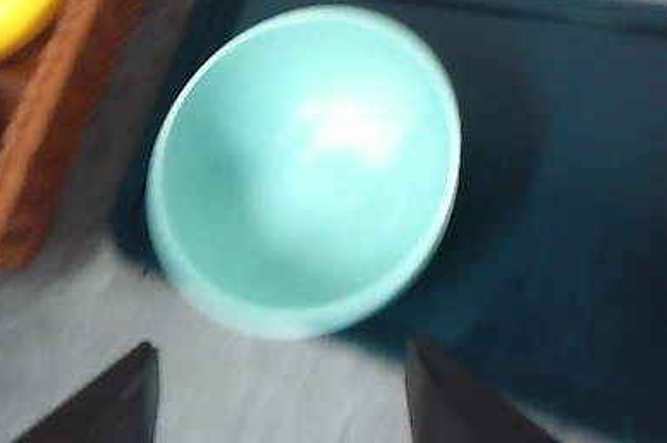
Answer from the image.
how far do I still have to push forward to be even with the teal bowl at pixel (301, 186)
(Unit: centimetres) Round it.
Around 21 centimetres forward.
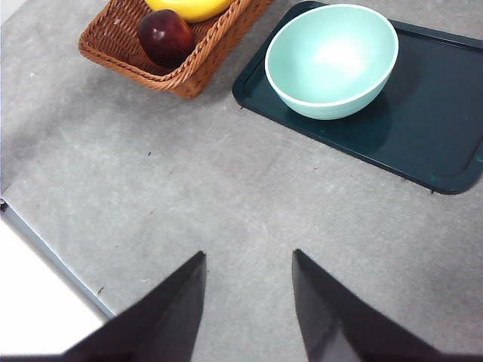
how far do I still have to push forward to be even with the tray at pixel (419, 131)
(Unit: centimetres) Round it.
Around 21 centimetres forward.
